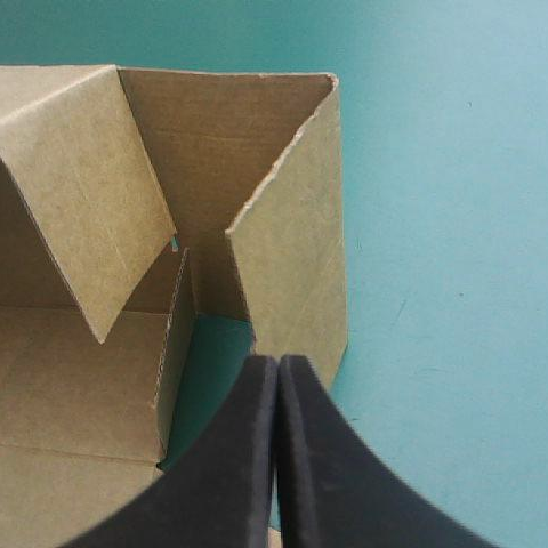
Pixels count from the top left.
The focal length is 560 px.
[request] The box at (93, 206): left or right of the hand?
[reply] left
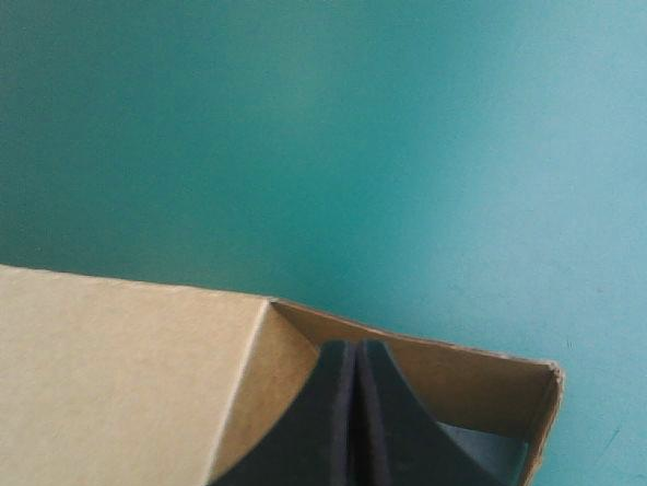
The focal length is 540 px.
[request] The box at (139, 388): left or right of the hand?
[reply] left
